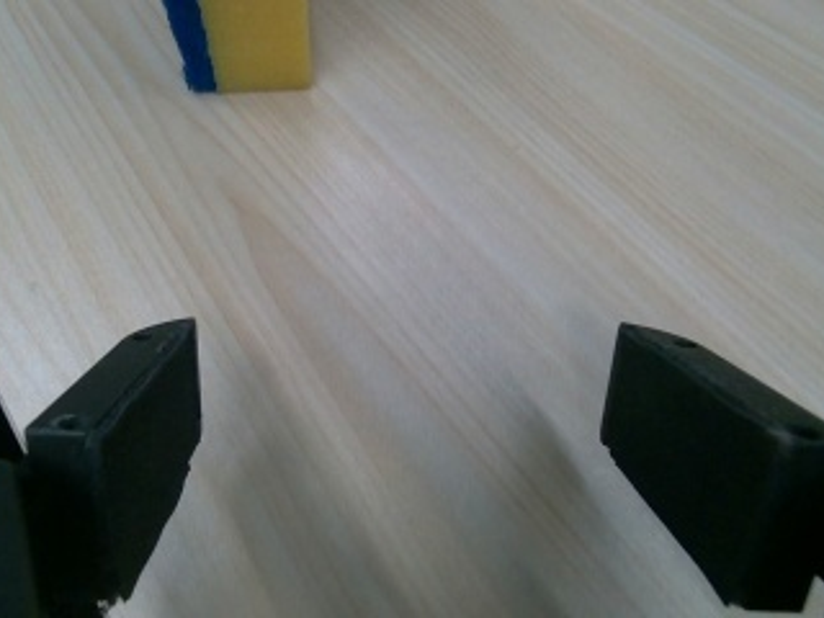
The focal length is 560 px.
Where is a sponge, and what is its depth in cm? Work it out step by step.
Location: (243, 37)
Opposite edges: (178, 46), (307, 46)
Span in pixels = 307 - 178 = 129 px
Actual span: about 3.3 cm
Depth = focal length * actual span / span in pixels = 560 * 3.3 / 129 = 14.3 cm
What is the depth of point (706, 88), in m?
0.156
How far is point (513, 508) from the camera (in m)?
0.112
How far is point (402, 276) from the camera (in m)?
0.132
